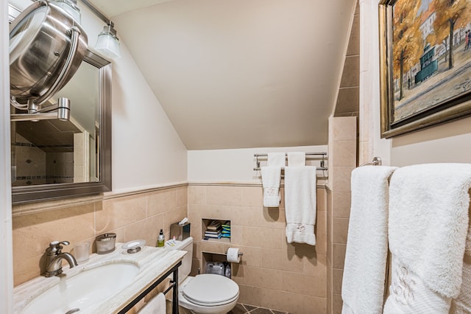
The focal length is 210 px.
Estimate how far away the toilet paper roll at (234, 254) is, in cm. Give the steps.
Edges: (233, 247), (233, 262)
Real size ≈ 15.7 cm
Size in pixels = 262 - 247 = 15 px
Distance = focal length × real size / size in pixels = 210 × 15.7 / 15 = 219.8 cm
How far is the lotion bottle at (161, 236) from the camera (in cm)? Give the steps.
Edges: (162, 228), (159, 247)
Real size ≈ 15.5 cm
Size in pixels = √((162 - 159)² + (247 - 228)²) = 19 px
Distance = focal length × real size / size in pixels = 210 × 15.5 / 19 = 171.3 cm
